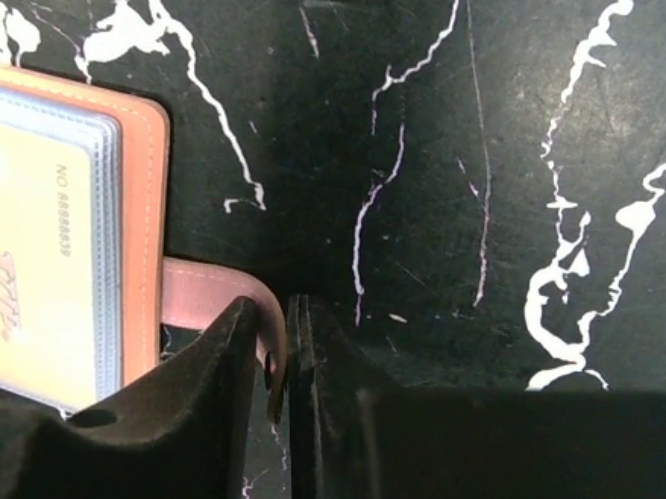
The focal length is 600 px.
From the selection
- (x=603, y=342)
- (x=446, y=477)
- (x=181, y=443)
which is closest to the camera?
(x=446, y=477)

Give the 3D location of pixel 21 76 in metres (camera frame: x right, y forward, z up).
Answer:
(-0.069, 0.128, 0.038)

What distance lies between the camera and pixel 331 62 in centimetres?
11.7

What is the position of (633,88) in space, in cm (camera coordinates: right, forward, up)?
(5.5, 11.2, 3.0)

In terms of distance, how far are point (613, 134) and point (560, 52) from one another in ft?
0.065

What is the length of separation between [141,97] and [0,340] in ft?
0.286

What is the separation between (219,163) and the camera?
0.134 meters

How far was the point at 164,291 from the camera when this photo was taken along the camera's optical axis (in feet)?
0.496

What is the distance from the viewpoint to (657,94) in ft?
0.365

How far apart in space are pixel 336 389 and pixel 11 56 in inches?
4.09

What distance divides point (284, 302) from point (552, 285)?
0.064m

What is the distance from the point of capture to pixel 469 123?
12.0 centimetres

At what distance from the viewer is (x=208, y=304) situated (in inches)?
5.99

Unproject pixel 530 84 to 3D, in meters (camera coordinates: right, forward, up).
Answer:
(0.037, 0.114, 0.031)

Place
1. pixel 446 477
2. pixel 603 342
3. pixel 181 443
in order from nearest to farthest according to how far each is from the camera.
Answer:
pixel 446 477
pixel 181 443
pixel 603 342

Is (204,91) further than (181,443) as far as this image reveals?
Yes

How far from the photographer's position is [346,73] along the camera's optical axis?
4.65 inches

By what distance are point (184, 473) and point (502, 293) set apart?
3.79 inches

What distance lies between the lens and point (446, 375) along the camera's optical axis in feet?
0.515

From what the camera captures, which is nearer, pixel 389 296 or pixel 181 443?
pixel 181 443

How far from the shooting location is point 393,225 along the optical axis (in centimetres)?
13.5

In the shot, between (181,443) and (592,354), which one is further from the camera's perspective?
(592,354)

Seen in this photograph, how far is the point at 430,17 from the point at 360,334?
7.9 cm
